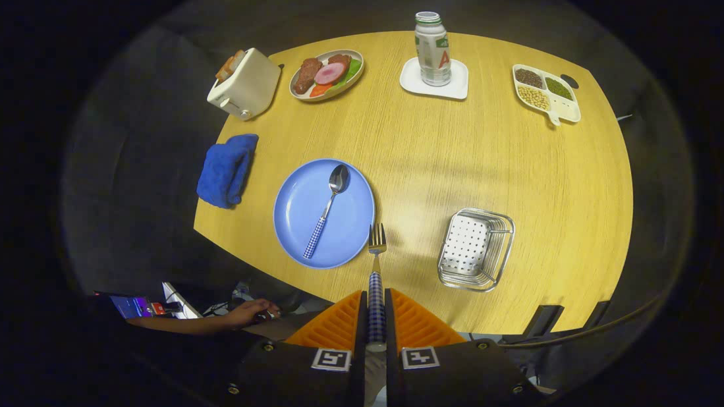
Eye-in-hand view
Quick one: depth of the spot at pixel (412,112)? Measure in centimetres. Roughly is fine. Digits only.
37

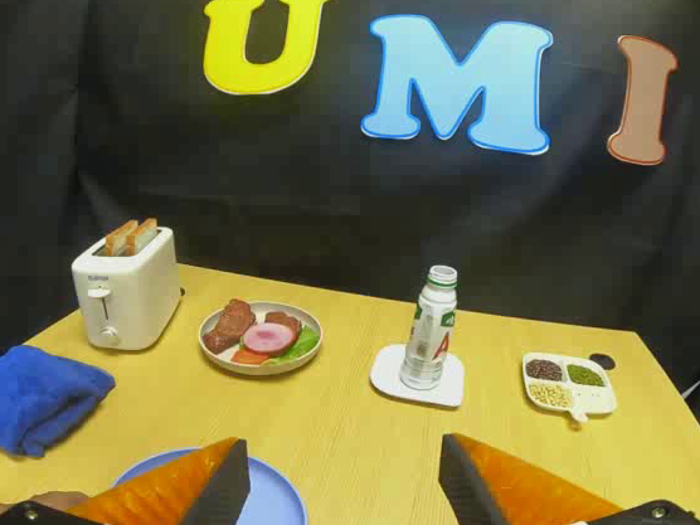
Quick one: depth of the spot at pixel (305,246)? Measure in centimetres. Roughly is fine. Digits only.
92

